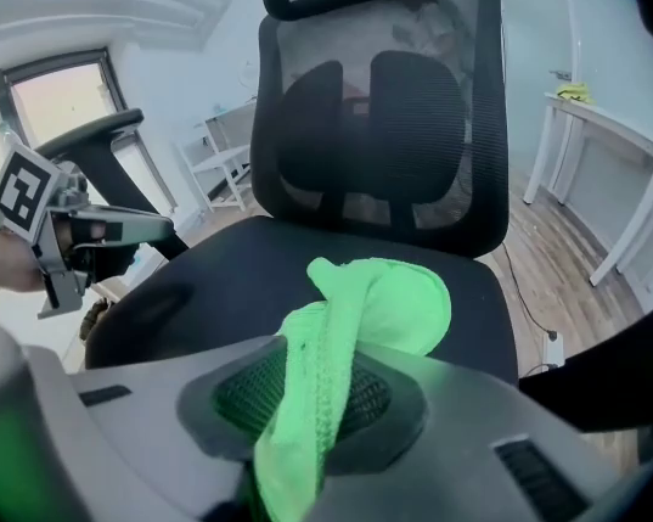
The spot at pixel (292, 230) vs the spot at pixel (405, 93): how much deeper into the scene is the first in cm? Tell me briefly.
14.3 centimeters.
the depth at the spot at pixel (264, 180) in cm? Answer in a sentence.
The spot at pixel (264, 180) sits about 35.7 centimeters away.
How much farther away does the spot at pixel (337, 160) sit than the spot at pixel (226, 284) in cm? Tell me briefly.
Approximately 4.4 centimeters.
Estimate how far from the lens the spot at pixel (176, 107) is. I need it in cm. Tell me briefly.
98.1 centimeters or so.
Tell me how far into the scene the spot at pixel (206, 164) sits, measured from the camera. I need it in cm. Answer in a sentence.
The depth is 113.0 centimeters.
